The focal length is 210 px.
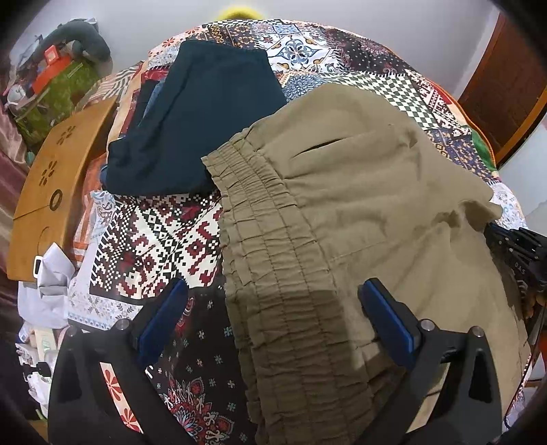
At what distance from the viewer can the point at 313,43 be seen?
39.7cm

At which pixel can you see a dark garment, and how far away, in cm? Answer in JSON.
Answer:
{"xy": [204, 112], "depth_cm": 24.5}

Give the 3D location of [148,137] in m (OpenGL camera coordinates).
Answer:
(-0.163, 0.107, -0.220)

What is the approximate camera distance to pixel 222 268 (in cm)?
14.9

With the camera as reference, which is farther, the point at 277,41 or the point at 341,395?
the point at 277,41

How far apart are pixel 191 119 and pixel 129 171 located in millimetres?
105

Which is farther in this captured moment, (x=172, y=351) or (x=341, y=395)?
(x=172, y=351)

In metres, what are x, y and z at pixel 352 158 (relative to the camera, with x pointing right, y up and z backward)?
(0.064, 0.051, -0.159)

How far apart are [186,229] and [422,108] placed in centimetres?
52.0

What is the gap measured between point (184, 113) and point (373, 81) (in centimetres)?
42.1

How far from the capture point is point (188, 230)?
0.696 feet

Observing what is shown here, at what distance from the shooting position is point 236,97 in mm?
263

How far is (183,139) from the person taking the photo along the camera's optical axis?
9.11 inches

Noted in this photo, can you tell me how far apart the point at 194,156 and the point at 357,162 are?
0.179 meters

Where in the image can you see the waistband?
(274, 274)

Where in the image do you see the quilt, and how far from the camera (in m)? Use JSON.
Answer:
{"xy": [154, 240], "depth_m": 0.231}

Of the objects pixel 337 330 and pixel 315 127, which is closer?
pixel 337 330

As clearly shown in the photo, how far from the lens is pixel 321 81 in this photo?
280 mm

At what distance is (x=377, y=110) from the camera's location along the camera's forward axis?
189 mm

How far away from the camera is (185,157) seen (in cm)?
22.7
